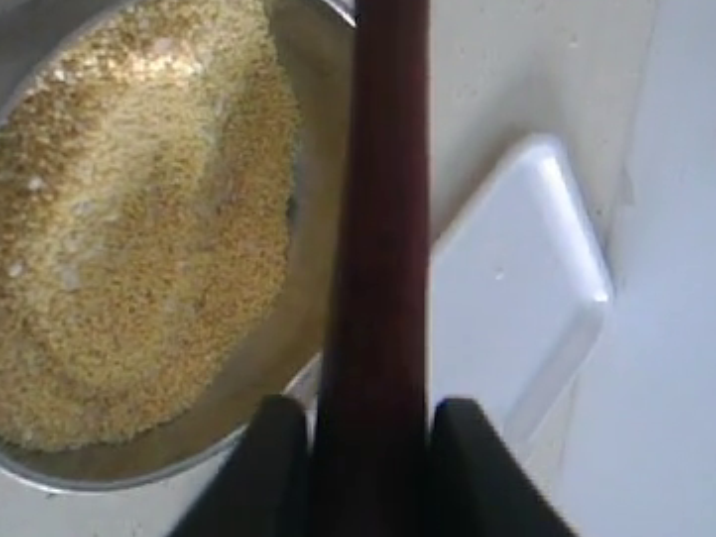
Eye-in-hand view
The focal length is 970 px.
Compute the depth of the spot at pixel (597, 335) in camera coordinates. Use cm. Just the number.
57.0
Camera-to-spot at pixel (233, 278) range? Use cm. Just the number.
28.4
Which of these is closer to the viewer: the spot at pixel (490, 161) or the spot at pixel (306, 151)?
spot at pixel (306, 151)
